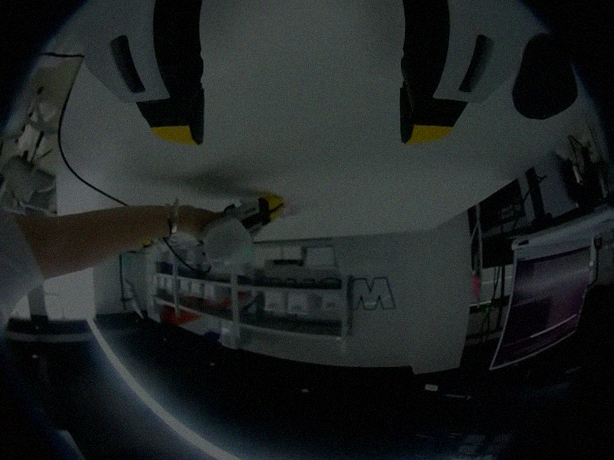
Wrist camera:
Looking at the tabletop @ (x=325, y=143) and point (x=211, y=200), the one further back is point (x=211, y=200).
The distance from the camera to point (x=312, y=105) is 6 inches.
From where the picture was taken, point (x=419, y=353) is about 86 inches away.
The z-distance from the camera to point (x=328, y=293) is 93 inches.
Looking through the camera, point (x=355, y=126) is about 7 inches away.
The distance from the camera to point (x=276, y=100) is 6 inches.
